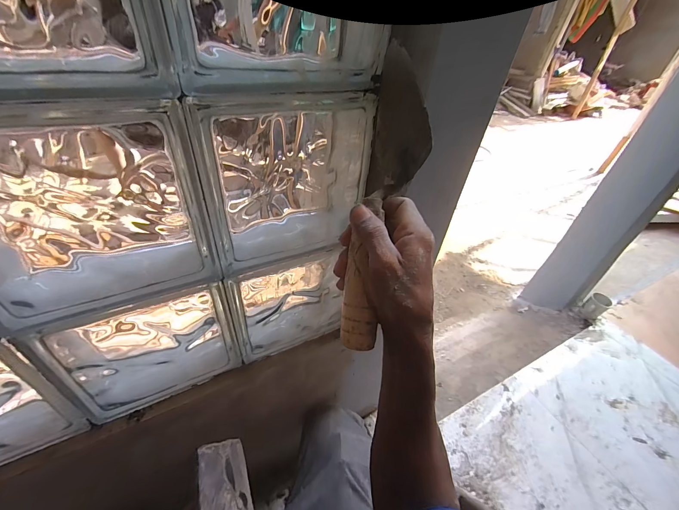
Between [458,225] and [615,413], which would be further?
[458,225]

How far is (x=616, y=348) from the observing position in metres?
1.145

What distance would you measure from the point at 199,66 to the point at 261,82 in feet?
0.154

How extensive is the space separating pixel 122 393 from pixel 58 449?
0.085 meters

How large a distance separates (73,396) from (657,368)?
5.572 ft

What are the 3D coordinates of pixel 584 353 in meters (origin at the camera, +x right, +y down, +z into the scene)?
(0.914, 0.369, 1.105)

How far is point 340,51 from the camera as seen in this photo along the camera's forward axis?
0.320m

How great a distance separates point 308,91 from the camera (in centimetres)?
26.5

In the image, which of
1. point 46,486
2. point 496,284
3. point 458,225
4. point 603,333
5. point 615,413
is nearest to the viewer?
point 46,486

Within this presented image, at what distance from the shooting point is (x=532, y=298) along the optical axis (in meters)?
1.359

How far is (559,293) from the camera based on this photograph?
127.0 cm

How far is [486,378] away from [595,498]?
1.164 feet

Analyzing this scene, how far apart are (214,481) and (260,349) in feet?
0.576

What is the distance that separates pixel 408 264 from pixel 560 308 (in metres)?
1.408

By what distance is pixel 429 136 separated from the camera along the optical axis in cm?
25.0

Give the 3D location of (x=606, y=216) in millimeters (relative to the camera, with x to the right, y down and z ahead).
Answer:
(942, -134, 1042)

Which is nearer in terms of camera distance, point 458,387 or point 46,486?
point 46,486

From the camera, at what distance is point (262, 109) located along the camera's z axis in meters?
0.263

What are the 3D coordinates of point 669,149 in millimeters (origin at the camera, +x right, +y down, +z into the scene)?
(964, -307, 863)

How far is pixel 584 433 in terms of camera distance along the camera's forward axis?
0.883m

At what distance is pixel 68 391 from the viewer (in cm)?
34.0

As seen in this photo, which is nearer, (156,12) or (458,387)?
(156,12)

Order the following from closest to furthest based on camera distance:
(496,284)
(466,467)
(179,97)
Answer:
(179,97) < (466,467) < (496,284)
